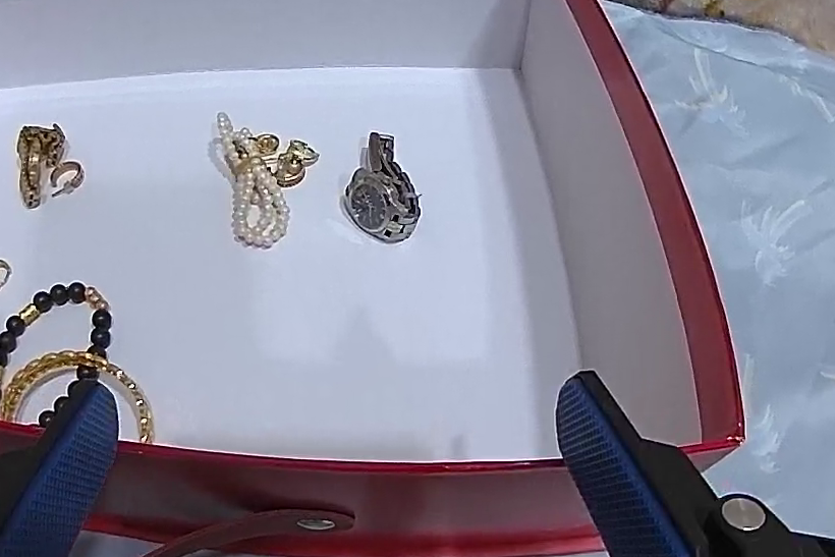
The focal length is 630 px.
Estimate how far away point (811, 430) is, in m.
0.198
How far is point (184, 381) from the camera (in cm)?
22.1
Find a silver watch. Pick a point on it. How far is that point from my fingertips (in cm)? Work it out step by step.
Where the fingertips would meet: pixel (344, 395), depth ≈ 12.9 cm
Silver watch: pixel (383, 205), depth ≈ 25.4 cm
Ahead = object depth − fingertip depth = 25.4 − 12.9 = 12.5 cm
Right of the fingertips ≈ 1.7 cm
Down from the fingertips ≈ -4.3 cm
Distance = √(ahead² + right² + down²) = √(12.5² + 1.7² + (-4.3)²) = 13.3 cm
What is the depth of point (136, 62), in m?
0.334
